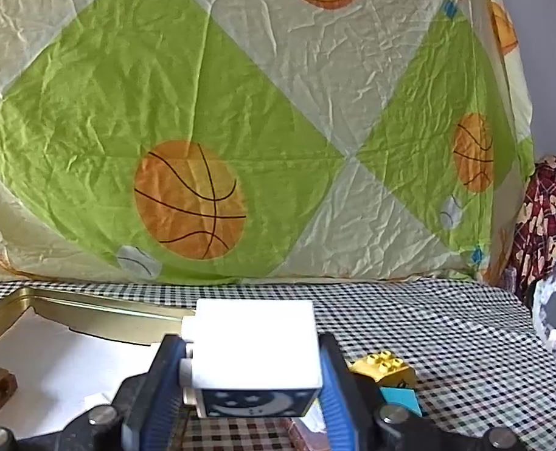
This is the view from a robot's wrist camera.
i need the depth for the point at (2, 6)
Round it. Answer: 32 centimeters.
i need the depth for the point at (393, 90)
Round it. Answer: 57 centimeters.
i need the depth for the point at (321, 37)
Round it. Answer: 51 centimeters.
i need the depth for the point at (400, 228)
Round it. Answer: 62 centimeters.
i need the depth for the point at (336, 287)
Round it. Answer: 58 centimeters.
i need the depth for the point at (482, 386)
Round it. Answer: 31 centimeters.
